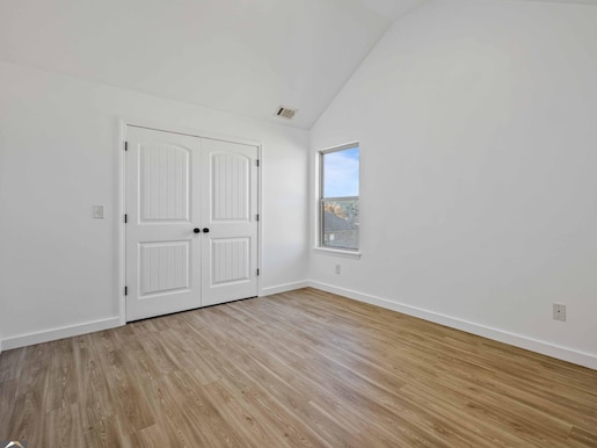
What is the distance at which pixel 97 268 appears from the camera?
3.10 meters

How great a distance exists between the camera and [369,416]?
1681mm

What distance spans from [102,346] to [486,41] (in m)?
4.23

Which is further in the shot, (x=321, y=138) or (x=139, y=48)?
(x=321, y=138)

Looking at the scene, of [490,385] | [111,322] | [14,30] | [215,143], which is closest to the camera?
[490,385]

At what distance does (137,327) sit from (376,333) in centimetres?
228

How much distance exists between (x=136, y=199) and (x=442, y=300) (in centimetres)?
323

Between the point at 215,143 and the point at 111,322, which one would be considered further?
the point at 215,143

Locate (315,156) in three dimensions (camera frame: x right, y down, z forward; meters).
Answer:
(0.27, -1.00, 4.52)

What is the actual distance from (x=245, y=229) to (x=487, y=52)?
10.5ft

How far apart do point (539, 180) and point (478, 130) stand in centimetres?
68

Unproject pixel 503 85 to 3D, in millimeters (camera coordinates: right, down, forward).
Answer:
(1769, -1193, 2491)

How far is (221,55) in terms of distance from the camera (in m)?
3.17

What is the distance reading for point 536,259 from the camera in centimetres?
234

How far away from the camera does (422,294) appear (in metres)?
3.15

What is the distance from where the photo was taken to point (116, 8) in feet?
8.34

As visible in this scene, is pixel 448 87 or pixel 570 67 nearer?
pixel 570 67

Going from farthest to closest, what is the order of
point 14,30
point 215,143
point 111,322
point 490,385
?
point 215,143 > point 111,322 > point 14,30 > point 490,385

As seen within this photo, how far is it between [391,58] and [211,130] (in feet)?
7.31

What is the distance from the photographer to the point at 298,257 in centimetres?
455

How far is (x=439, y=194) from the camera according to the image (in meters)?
2.97

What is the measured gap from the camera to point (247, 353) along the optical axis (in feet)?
8.24

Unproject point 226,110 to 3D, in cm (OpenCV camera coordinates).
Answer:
(-85, -137, 380)
